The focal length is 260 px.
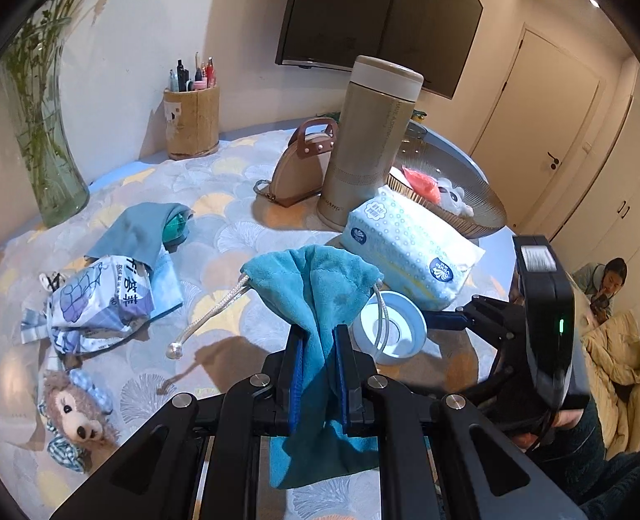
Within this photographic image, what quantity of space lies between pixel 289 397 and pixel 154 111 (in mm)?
447

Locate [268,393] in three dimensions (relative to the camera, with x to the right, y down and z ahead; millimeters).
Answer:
(-16, 43, 72)

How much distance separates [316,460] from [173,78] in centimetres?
45.3

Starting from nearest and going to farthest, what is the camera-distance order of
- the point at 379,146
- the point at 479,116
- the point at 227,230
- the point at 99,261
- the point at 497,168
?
the point at 99,261
the point at 379,146
the point at 227,230
the point at 479,116
the point at 497,168

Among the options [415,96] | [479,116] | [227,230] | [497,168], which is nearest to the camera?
[415,96]

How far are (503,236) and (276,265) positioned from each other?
1.598 feet

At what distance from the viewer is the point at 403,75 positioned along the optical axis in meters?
0.16

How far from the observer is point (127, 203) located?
25.1 centimetres

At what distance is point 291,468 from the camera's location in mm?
88

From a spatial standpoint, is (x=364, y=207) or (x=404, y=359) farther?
(x=364, y=207)

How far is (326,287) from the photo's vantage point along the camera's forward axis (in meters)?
0.13

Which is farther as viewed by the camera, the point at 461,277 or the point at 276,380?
the point at 461,277

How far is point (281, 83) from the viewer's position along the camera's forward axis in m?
0.44

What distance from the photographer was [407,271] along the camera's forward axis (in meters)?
0.22

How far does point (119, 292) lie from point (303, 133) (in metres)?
0.24

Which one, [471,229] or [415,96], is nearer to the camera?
[415,96]

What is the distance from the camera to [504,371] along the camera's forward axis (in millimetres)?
130

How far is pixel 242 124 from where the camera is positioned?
451mm

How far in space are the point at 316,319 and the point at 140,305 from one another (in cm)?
12.8

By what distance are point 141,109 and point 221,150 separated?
0.542 ft

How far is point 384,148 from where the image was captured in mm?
221

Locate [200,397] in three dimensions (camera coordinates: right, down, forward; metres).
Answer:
(-0.088, 0.101, 0.152)

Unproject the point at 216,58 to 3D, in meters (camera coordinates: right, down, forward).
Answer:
(-0.174, -0.344, 0.301)
